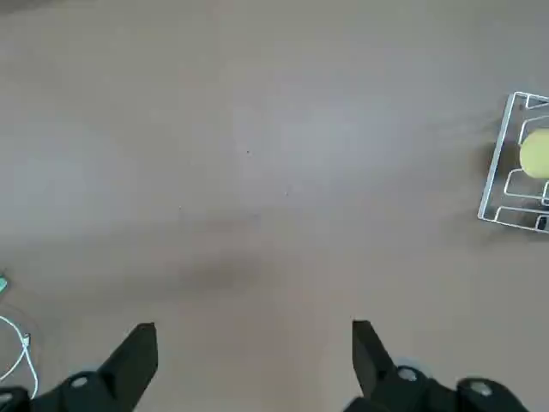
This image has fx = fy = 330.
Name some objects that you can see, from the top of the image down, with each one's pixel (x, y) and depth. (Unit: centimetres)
1. white wire rack: [512, 198]; 59.7 cm
2. white cable: [24, 340]; 60.5 cm

